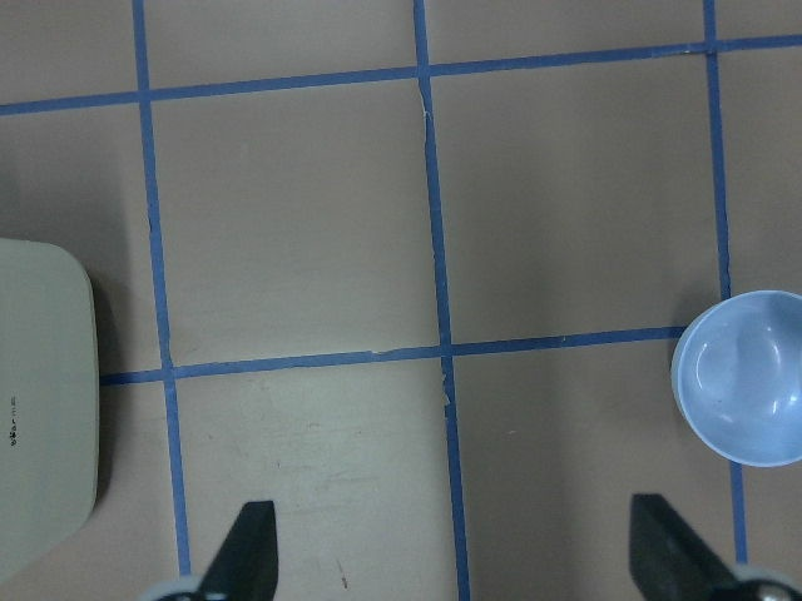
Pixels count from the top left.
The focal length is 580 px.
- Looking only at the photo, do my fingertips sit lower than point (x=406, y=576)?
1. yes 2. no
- 2
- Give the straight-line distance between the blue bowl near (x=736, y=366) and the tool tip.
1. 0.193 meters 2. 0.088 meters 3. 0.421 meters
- 3
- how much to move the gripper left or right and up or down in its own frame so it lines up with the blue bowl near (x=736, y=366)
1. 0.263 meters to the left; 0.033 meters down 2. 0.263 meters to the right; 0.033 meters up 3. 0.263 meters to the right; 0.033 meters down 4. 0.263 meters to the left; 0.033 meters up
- 3
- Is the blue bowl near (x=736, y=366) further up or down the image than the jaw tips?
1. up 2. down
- 1
